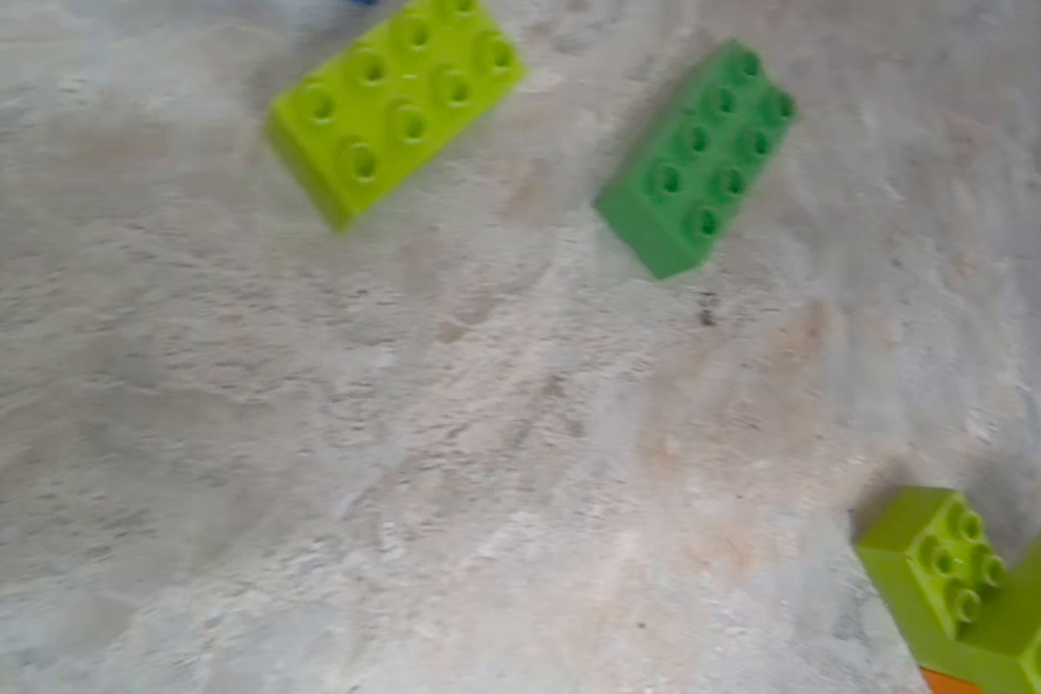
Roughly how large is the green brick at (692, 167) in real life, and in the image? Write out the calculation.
Real size ≈ 6.5 cm
Endpoints: (634, 254), (762, 65)
Size in pixels = sqrt((762 - 634)^2 + (254 - 65)^2) = 228 px
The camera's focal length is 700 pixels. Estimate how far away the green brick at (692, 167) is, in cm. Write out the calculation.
Depth = focal length * real size / size in pixels = 700 * 6.5 / 228 = 20.0 cm
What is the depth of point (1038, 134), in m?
0.282
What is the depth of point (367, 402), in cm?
18.0
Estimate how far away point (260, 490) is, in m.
0.168
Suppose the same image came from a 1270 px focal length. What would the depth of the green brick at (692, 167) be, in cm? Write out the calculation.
Depth = focal length * real size / size in pixels = 1270 * 6.5 / 228 = 36.2 cm
